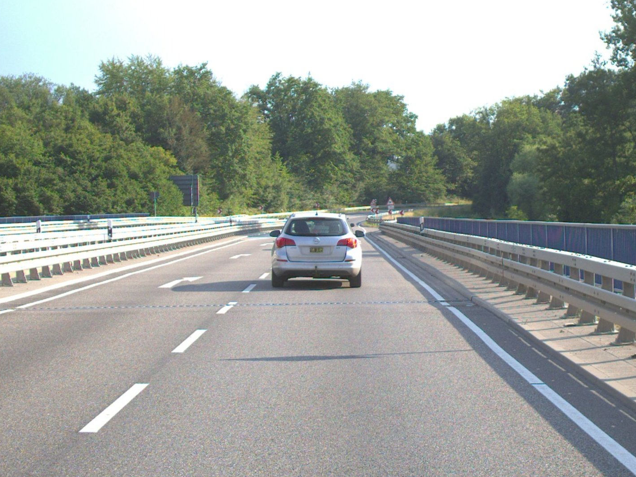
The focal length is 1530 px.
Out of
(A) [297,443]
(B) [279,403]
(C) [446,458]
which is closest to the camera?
(C) [446,458]

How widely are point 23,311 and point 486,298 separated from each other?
7821 mm

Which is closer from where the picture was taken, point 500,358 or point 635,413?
point 635,413

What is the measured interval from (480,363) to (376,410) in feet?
12.1

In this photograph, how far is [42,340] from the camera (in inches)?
683

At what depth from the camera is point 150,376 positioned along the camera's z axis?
1388 centimetres

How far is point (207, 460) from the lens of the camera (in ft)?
30.4

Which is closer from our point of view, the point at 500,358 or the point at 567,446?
the point at 567,446

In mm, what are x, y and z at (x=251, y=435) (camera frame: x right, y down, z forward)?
(-438, 1297, 10163)

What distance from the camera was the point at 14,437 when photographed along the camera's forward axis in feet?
33.4

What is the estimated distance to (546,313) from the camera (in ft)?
68.5

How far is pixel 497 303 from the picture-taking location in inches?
944

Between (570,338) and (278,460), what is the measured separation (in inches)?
336

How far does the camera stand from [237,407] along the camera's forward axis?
11.7m

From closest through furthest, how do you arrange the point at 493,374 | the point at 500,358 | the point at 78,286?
the point at 493,374, the point at 500,358, the point at 78,286

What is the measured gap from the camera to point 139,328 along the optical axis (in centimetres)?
1904

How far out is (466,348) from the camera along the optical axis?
16.8 metres

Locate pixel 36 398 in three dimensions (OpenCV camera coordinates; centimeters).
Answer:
(-223, 125, 1219)

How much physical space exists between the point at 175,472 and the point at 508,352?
7.78 meters

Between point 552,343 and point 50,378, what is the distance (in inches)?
236

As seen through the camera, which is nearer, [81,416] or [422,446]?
[422,446]

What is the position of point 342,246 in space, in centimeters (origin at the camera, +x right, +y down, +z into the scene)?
(45, 16, 2865)

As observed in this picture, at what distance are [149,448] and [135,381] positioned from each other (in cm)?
384
